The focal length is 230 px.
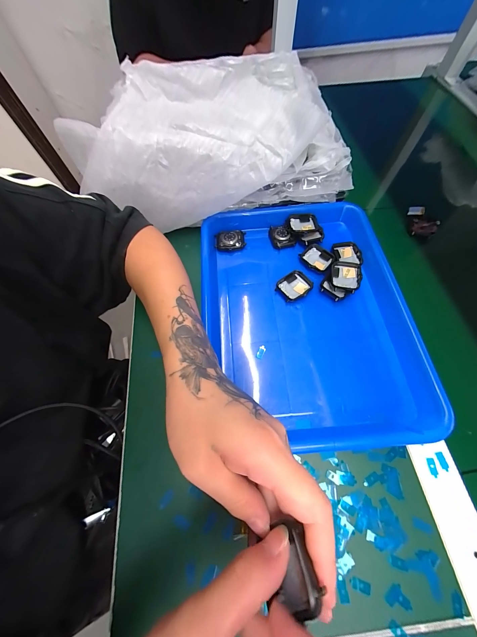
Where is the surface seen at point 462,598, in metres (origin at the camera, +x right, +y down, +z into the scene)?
(0.189, 0.236, 0.193)

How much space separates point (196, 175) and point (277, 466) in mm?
326

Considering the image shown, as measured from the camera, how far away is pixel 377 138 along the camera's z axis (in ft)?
2.41

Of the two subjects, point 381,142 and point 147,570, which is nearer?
point 147,570

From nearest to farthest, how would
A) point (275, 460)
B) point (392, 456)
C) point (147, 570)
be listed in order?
point (275, 460) < point (147, 570) < point (392, 456)

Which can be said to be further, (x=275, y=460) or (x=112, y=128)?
(x=112, y=128)

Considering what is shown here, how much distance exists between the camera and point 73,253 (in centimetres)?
23.9

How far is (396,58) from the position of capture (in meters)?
0.97

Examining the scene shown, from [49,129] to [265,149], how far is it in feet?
3.79

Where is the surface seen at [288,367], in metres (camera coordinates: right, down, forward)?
(0.062, 0.060, 0.281)

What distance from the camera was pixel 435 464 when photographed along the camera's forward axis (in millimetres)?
233

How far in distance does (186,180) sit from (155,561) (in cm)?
41.3

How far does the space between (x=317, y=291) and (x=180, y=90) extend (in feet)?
0.97

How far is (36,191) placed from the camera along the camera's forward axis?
0.715ft

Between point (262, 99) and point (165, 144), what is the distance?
13.6 centimetres

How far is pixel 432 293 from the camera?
0.39 m

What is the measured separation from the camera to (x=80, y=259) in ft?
0.81

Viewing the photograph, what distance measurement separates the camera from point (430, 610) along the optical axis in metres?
0.19

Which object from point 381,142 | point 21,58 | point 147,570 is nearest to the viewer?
point 147,570

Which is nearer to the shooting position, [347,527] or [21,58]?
[347,527]

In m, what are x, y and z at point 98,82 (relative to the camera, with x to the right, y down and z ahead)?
(-0.587, -0.986, 0.958)

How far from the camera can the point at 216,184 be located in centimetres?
30.8

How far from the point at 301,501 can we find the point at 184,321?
145mm
